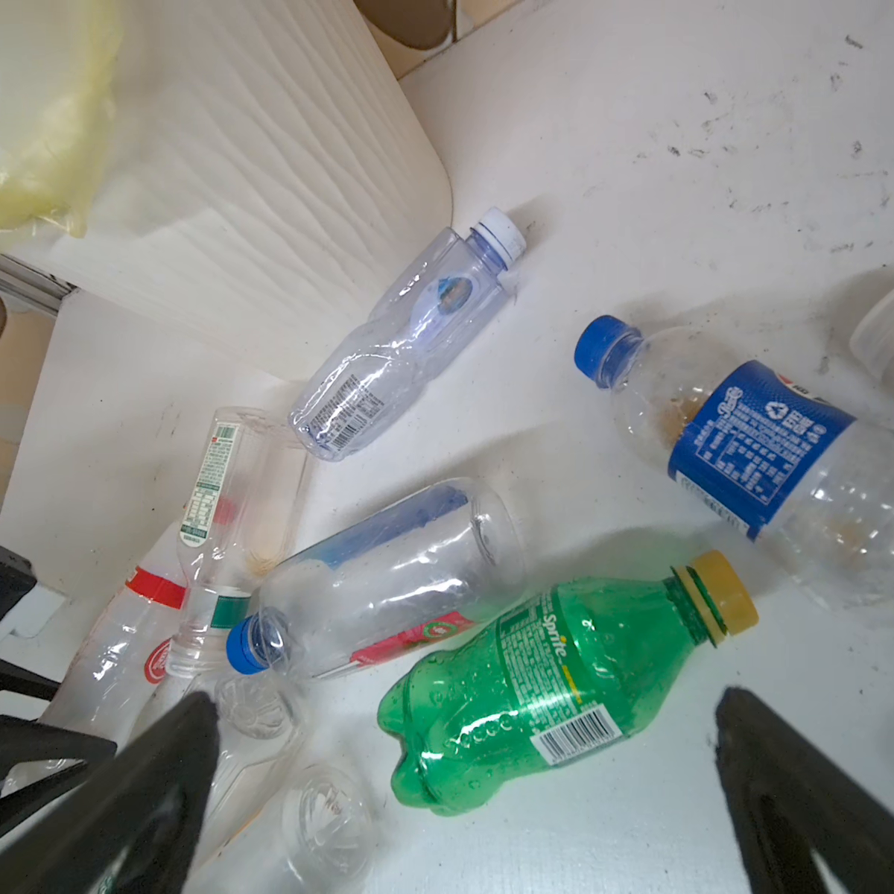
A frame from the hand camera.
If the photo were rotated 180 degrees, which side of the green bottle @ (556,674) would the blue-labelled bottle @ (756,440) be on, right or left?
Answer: left
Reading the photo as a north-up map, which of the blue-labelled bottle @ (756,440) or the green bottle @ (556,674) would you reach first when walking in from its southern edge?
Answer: the green bottle
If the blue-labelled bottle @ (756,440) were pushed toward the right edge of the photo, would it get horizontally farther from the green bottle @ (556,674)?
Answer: yes
